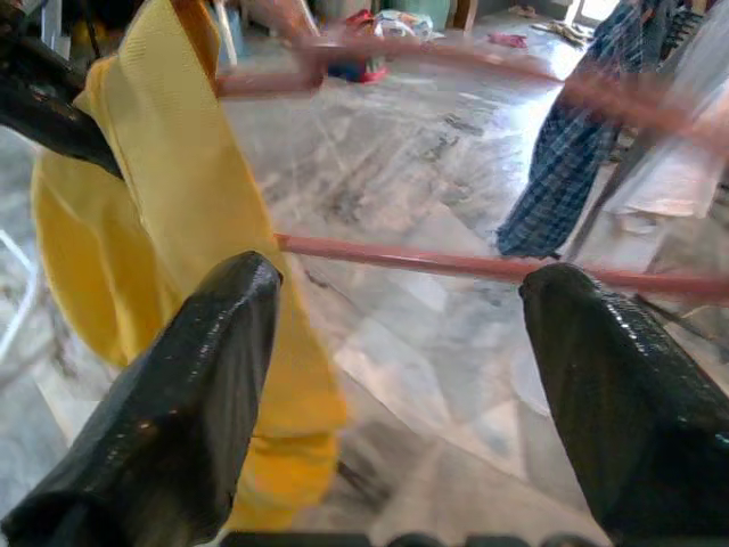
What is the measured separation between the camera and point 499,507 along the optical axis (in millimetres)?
815

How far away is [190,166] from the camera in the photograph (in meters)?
0.19

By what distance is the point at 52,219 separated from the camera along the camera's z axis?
0.804ft

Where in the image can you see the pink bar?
(456,263)

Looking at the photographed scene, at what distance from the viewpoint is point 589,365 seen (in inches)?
2.91

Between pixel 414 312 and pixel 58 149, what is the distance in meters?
0.94

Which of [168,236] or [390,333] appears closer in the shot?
[168,236]

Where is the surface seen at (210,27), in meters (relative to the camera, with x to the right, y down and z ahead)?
(-0.059, -0.091, 0.172)

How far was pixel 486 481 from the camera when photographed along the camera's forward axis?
844mm

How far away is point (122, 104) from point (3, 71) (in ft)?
0.23

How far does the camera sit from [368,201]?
4.634 feet

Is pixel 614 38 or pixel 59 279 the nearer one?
pixel 59 279

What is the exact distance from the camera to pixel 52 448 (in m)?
0.83

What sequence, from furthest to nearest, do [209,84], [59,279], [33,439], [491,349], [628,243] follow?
[491,349]
[33,439]
[628,243]
[59,279]
[209,84]

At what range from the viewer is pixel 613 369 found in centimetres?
6.8

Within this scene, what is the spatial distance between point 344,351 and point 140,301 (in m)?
0.78

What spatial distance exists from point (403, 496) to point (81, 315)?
705mm

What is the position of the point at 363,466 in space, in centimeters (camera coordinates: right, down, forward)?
(-0.4, 36.3, 84.8)
